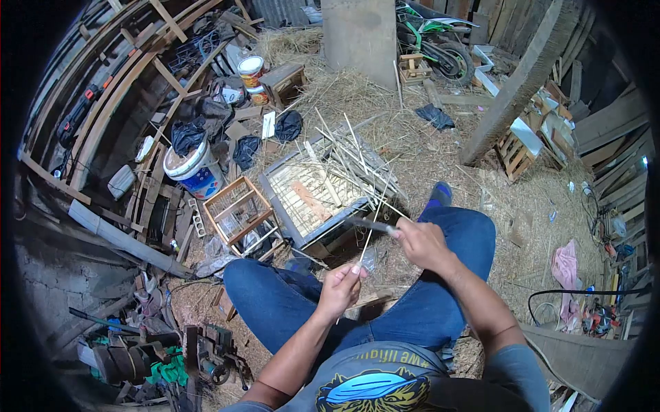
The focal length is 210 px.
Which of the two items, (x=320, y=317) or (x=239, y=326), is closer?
(x=320, y=317)

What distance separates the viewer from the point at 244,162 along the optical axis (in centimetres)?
119.9

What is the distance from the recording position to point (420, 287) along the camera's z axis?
19.81 inches

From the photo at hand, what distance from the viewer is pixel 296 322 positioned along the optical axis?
1.593 ft

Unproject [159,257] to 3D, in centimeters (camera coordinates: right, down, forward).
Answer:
(-91.7, 23.5, 78.0)

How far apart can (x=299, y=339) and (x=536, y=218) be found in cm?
135.3

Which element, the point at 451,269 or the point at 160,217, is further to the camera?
the point at 160,217

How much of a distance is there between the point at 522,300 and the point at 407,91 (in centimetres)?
149.6

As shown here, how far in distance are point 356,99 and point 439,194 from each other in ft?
2.629

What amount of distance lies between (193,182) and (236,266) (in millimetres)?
787

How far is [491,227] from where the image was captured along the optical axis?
1.501 ft

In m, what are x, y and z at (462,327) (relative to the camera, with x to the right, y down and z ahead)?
(0.334, 0.310, 0.432)

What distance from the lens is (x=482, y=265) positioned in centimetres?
44.2

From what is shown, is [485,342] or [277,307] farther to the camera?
[277,307]

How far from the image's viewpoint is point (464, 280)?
340 mm

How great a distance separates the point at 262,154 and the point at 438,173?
1004 millimetres

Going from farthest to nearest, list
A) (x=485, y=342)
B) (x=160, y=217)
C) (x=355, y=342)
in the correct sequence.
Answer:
(x=160, y=217), (x=355, y=342), (x=485, y=342)

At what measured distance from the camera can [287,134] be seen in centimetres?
122.0

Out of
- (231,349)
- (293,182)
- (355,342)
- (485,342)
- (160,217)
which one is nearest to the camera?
(485,342)

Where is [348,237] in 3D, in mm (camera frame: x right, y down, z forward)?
(49, 118, 978)

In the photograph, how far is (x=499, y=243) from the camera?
0.845m

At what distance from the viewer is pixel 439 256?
368 millimetres

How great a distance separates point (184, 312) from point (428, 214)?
1.346 meters
